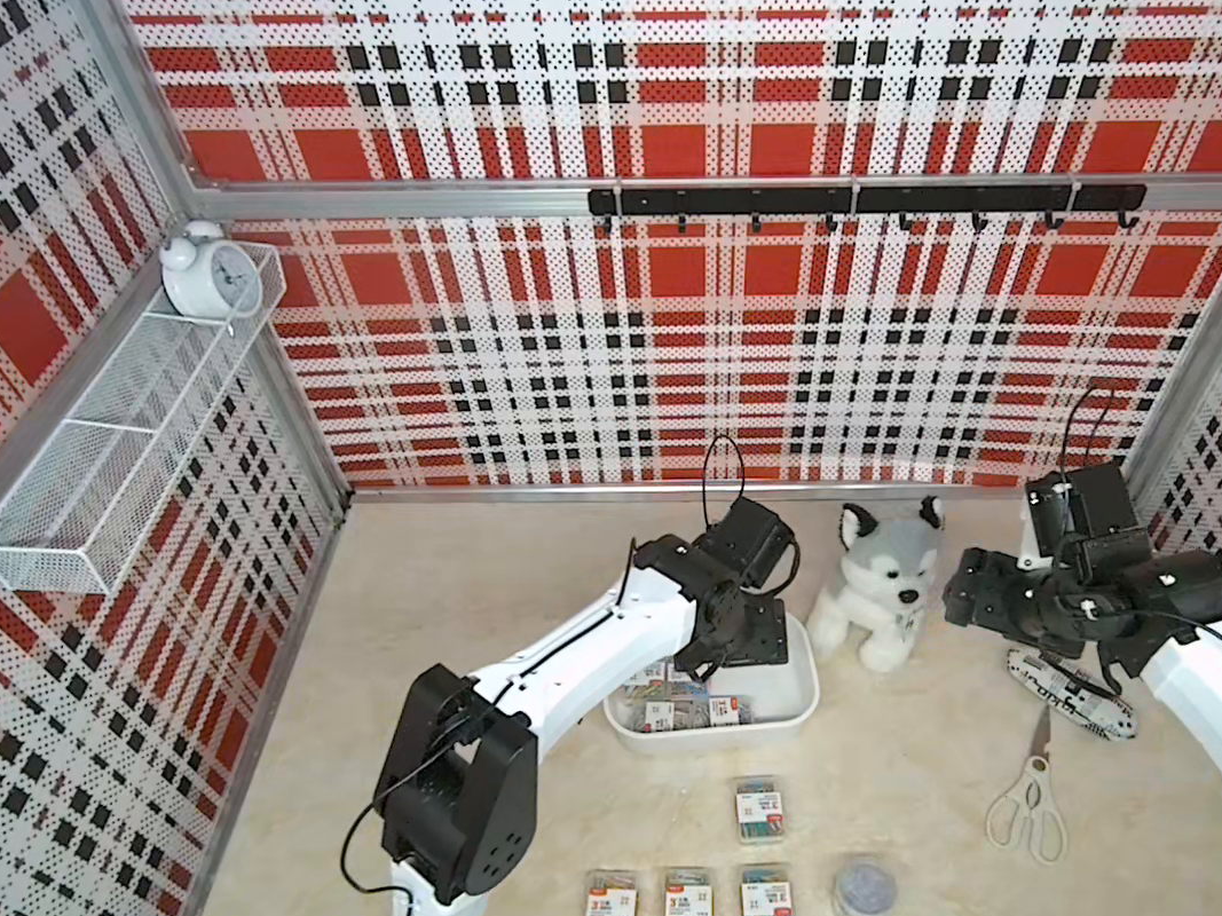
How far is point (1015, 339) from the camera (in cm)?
110.0
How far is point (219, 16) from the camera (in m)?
0.797
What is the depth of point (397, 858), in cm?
56.2
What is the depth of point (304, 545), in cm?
121.0
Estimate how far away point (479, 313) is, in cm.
105.1
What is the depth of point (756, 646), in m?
0.824
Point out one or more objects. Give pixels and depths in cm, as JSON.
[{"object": "paper clip box", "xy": [614, 893], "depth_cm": 84.7}, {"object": "round clear paper clip jar", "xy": [862, 893], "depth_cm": 84.2}, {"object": "paper clip box", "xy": [688, 892], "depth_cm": 84.6}, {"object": "square paper clip box", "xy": [766, 894], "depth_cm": 84.4}, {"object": "white alarm clock", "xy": [205, 274], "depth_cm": 81.0}, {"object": "black hook rail", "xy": [904, 203], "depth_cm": 91.2}]
